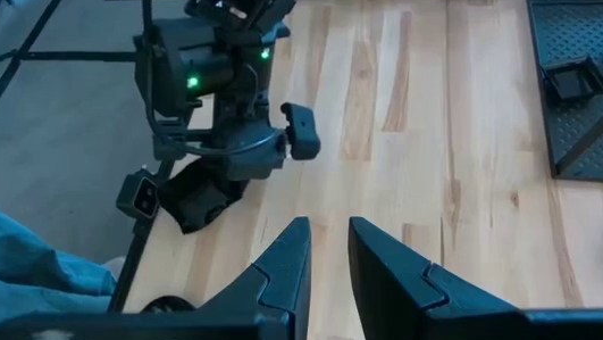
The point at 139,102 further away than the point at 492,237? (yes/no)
yes
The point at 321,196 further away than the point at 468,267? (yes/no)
yes
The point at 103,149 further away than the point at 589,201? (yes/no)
yes
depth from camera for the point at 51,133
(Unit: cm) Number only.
174.4
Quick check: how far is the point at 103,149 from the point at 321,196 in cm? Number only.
149.0
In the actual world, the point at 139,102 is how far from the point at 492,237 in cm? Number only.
170.5
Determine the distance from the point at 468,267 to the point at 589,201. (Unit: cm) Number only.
16.3
